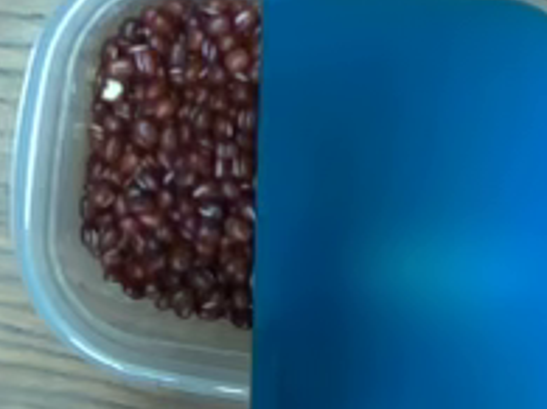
In the depth comparison of the point at (183, 225) and the point at (7, 309), the closer one is the point at (183, 225).
The point at (192, 35) appears at a camera distance of 0.249 m.
Seen from the camera, the point at (71, 309) lies at a depth of 0.236 m.
The range from the camera to the point at (32, 317) is 0.307 m.
The camera is separated from the point at (107, 189) by 0.259 m.
As the crow flies, the point at (32, 317) to the point at (60, 68) is 0.110 m.
The distance of the point at (71, 309) from the point at (7, 309) is about 0.080 m.
Seen from the camera, the point at (60, 68) lies at a depth of 0.228 m.
